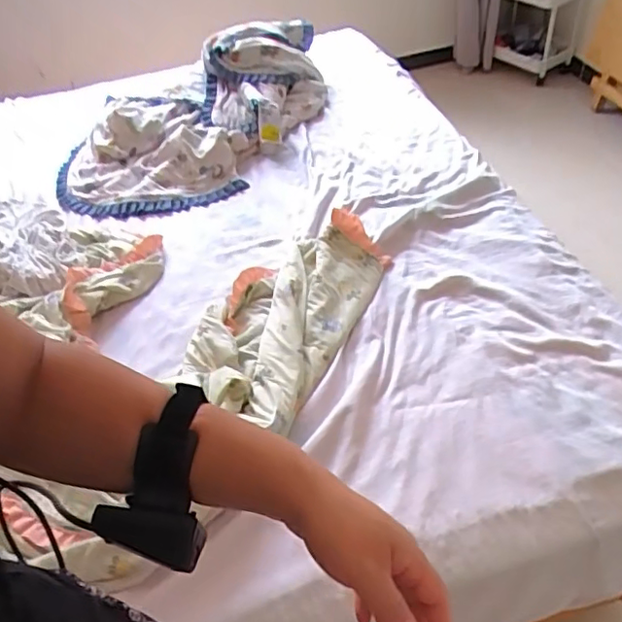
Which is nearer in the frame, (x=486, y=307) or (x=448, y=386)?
(x=448, y=386)

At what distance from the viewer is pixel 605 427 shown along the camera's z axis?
0.86m

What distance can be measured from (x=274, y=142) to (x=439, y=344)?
0.68 m

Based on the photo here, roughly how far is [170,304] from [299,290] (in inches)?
10.15

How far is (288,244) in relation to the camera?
47.68 inches

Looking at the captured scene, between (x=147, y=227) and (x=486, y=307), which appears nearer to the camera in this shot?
(x=486, y=307)

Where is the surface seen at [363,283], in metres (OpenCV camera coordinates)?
(0.099, -0.052, 1.096)

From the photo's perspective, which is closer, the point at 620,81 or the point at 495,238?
the point at 495,238

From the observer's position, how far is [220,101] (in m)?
1.49

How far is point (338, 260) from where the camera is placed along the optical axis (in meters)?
1.12

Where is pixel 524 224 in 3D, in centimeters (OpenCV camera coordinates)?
(43.7, -17.8, 120.5)

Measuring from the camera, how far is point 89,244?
121.6 cm

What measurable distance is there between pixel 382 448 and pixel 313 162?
774 mm

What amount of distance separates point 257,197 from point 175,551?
1.04 metres

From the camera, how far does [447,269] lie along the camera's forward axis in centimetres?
112.5

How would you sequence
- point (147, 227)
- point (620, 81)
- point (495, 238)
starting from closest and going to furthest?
1. point (495, 238)
2. point (147, 227)
3. point (620, 81)

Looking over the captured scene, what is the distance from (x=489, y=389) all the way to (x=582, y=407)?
0.14 meters

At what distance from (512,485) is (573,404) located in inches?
6.91

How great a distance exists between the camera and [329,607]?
29.19 inches

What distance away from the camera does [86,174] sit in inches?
55.50

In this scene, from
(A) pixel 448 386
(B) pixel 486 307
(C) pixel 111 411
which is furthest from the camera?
(B) pixel 486 307

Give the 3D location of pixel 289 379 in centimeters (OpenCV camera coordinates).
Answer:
(-3.5, 10.8, 92.9)

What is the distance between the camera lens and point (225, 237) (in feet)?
4.13
